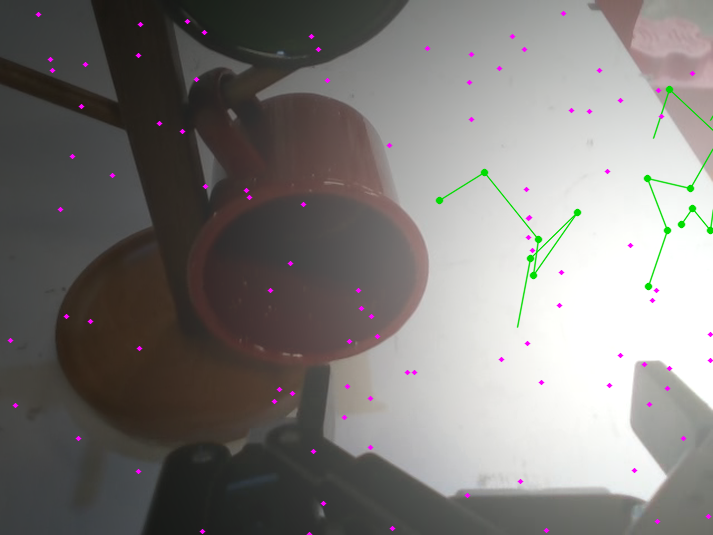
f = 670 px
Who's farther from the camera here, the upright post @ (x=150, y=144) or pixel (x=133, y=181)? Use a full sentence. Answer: Depth comparison of the upright post @ (x=150, y=144) and pixel (x=133, y=181): the farther is pixel (x=133, y=181).
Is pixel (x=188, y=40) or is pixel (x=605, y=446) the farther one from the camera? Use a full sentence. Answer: Comparing pixel (x=188, y=40) with pixel (x=605, y=446), the object at greater depth is pixel (x=188, y=40).
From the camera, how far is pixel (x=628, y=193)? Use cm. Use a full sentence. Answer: Seen from the camera, pixel (x=628, y=193) lies at a depth of 45.5 centimetres.
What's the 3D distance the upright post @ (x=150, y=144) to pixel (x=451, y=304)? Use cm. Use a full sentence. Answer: The distance from the upright post @ (x=150, y=144) to pixel (x=451, y=304) is 19.5 centimetres.
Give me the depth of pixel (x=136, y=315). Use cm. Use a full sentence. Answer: The depth of pixel (x=136, y=315) is 36.1 centimetres.
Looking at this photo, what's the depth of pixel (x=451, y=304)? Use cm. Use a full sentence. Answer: Pixel (x=451, y=304) sits 38.7 centimetres from the camera.
